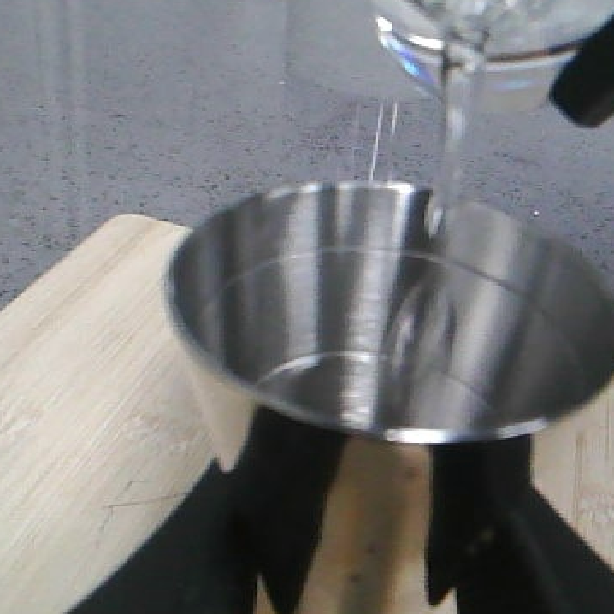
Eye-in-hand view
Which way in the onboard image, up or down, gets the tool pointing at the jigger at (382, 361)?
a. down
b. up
b. up
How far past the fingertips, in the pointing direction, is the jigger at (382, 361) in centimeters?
0.7 centimeters
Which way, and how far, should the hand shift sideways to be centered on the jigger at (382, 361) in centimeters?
0.3 centimeters right
